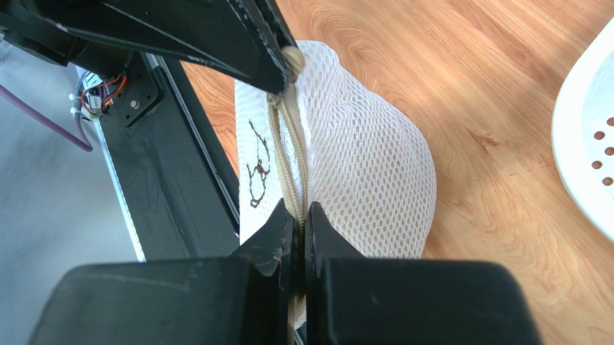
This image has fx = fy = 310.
- Work out which of the spot at column 261, row 153 and the spot at column 185, row 78 is closer to the camera.
- Looks like the spot at column 261, row 153.
- Work out how far the spot at column 478, row 166 is from the camera's viewpoint. Answer in centimetres.
- 24.0 centimeters.
- Is the spot at column 582, row 249 farther from the camera than the spot at column 289, row 185?
- yes
